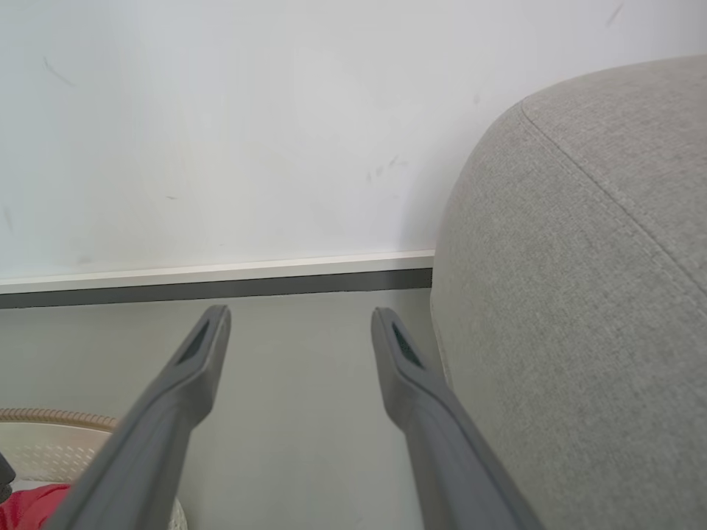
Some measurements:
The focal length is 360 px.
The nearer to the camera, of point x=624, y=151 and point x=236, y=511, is point x=624, y=151.
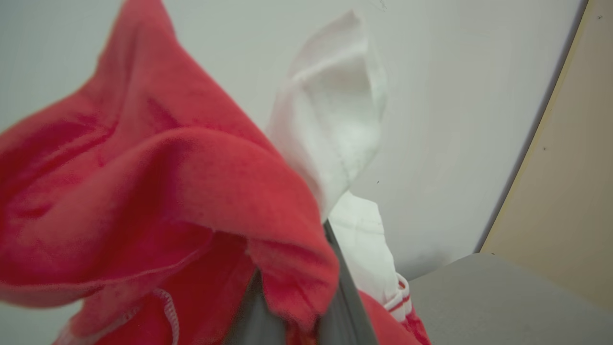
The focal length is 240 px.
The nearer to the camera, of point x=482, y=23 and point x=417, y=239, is point x=482, y=23.
